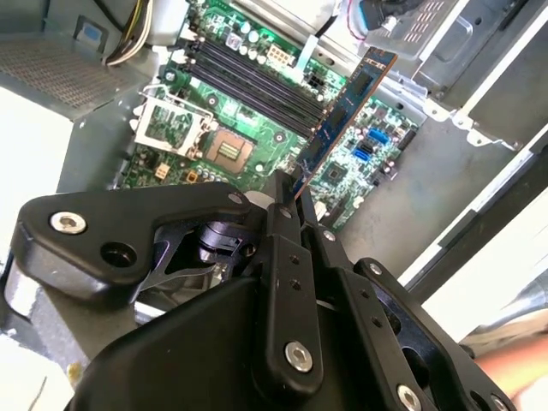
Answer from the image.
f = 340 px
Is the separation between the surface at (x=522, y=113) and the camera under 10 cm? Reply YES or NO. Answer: NO
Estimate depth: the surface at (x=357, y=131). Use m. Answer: 0.330 m
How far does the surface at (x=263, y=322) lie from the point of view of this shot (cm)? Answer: 7.0 cm
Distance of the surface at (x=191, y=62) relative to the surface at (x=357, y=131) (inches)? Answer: 6.6 in
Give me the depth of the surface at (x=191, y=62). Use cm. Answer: 30.2 cm
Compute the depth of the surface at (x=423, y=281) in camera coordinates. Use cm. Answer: 23.6 cm
